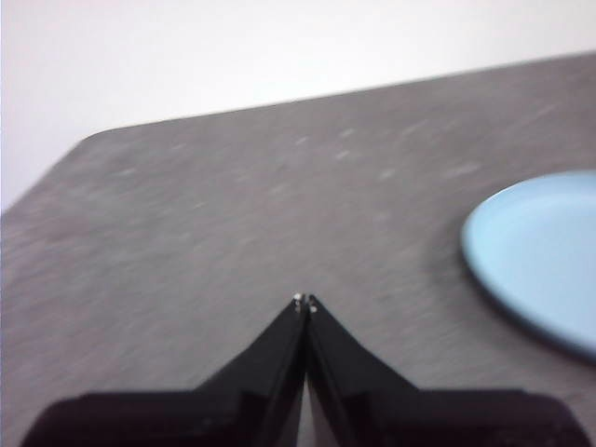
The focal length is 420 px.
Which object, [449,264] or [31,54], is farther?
[31,54]

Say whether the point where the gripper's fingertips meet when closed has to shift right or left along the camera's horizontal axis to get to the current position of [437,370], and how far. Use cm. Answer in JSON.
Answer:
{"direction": "right", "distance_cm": 7.8}

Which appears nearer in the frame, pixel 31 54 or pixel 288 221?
pixel 288 221

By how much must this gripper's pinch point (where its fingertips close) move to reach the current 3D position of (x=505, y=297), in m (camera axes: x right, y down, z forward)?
(0.124, 0.016, 0.143)

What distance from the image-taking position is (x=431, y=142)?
1.742ft

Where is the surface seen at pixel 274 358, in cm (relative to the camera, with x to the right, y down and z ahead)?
(-0.7, 2.9, 9.1)

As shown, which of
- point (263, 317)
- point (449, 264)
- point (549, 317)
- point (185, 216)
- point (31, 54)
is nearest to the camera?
point (549, 317)

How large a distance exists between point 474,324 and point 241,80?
58.9cm

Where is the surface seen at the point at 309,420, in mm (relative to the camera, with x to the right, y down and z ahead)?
(3, 110, 237)

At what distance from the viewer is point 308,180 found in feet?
1.59

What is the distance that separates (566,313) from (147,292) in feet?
1.01

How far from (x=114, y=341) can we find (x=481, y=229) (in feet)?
0.95

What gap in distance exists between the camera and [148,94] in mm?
728

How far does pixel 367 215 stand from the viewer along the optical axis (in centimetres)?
40.6

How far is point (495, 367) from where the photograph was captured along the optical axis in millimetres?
250

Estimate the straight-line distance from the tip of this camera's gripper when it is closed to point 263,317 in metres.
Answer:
0.19

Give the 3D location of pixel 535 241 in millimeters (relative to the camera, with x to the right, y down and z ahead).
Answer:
(180, 14, 332)

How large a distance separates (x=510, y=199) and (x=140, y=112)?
62.6 cm

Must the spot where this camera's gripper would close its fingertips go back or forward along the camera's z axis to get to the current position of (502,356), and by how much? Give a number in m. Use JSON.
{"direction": "forward", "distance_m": 0.132}

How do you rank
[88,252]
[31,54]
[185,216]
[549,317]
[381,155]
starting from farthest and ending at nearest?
[31,54] → [381,155] → [185,216] → [88,252] → [549,317]

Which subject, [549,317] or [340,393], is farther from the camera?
[549,317]

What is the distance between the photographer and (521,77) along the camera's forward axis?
69.1 cm

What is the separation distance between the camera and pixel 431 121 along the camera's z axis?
58.8 cm

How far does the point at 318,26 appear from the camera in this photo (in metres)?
0.69

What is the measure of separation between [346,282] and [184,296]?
13.0cm

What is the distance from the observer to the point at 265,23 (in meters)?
0.68
